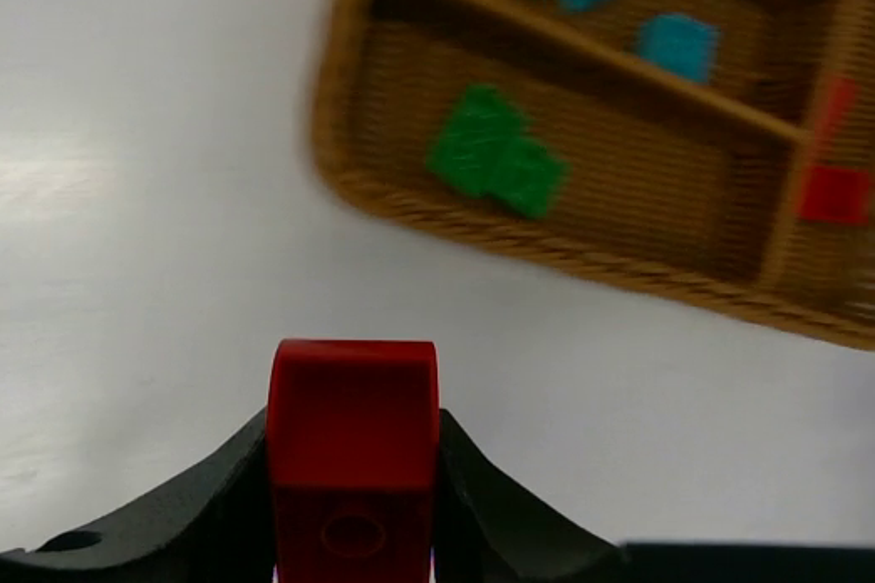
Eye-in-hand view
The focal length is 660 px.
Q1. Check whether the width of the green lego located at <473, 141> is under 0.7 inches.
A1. nope

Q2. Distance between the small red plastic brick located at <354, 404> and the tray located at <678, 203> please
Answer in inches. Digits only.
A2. 13.7

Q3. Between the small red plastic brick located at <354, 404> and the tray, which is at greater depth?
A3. tray

